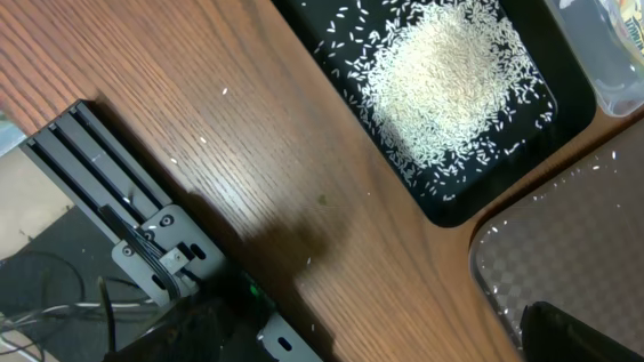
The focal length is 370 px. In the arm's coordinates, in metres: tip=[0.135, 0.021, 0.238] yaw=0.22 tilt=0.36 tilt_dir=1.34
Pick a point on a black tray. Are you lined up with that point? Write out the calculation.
Black tray: at (569, 94)
Where the gripper would land: (323, 194)
Gap right in the picture ≈ 0.226 m
Gap up in the picture ≈ 0.093 m
Picture right, in the arm's axes = (cos(yaw), sin(yaw)) = (cos(0.22), sin(0.22)) = (0.976, 0.218)
Picture up, in the arm's axes = (-sin(yaw), cos(yaw)) = (-0.218, 0.976)
Move = gap right × picture right + gap up × picture up = 0.226 × (0.976, 0.218) + 0.093 × (-0.218, 0.976) = (0.200, 0.140) m
Goal = tip + move = (0.135, 0.021) + (0.200, 0.140) = (0.335, 0.161) m
Distance to move = √(0.200² + 0.140²) = 0.244 m
Lined up (within 0.02 m)? 0.244 ≥ 0.02, so no
